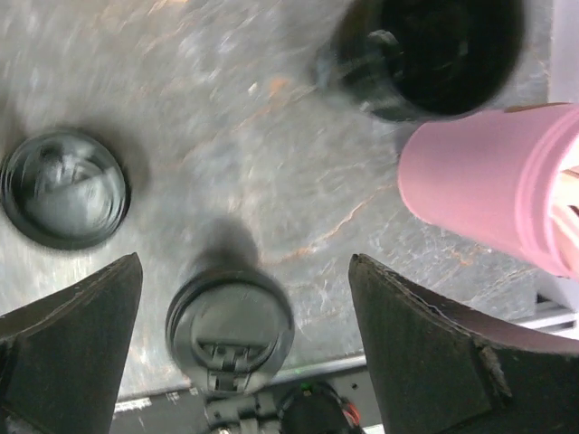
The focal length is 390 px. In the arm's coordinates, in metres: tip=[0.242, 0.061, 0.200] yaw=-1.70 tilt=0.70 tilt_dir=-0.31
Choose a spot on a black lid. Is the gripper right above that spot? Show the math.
Black lid: at (62, 185)
Going straight down, the gripper lands at: (214, 192)
Error right in the image ≈ -0.116 m
Error up in the image ≈ 0.012 m
Image right, in the arm's axes = (cos(yaw), sin(yaw)) = (cos(-1.70), sin(-1.70)) = (-0.129, -0.992)
Image up, in the arm's axes = (-sin(yaw), cos(yaw)) = (0.992, -0.129)
Move = error right × image right + error up × image up = -0.116 × (-0.129, -0.992) + 0.012 × (0.992, -0.129) = (0.027, 0.114) m
Goal = tip + move = (0.242, 0.061) + (0.027, 0.114) = (0.269, 0.175) m
Length of the move = √(0.027² + 0.114²) = 0.117 m
Lined up (within 0.02 m)? 0.117 ≥ 0.02, so no
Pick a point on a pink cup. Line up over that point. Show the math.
Pink cup: at (480, 160)
Going straight down, the gripper lands at: (214, 192)
Error right in the image ≈ 0.177 m
Error up in the image ≈ 0.031 m
Image right, in the arm's axes = (cos(yaw), sin(yaw)) = (cos(-1.70), sin(-1.70)) = (-0.129, -0.992)
Image up, in the arm's axes = (-sin(yaw), cos(yaw)) = (0.992, -0.129)
Move = error right × image right + error up × image up = 0.177 × (-0.129, -0.992) + 0.031 × (0.992, -0.129) = (0.008, -0.180) m
Goal = tip + move = (0.242, 0.061) + (0.008, -0.180) = (0.250, -0.119) m
Length of the move = √(0.008² + (-0.180)²) = 0.180 m
Lined up before the move (within 0.02 m)? 0.180 ≥ 0.02, so no
